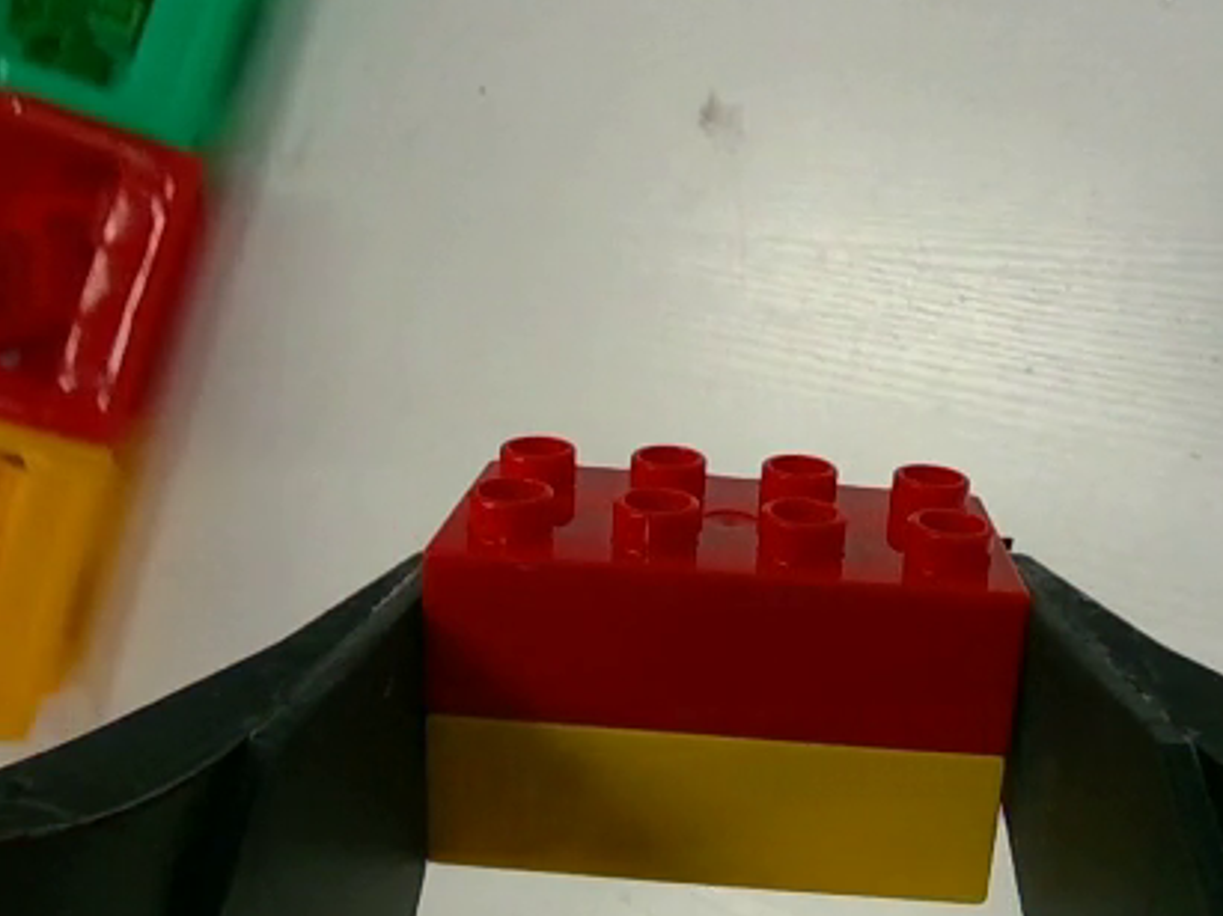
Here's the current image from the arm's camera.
the yellow brick seen at (525, 792) range from camera - 127 millimeters.
the yellow brick seen at (525, 792) end-to-end length - 61 millimeters.
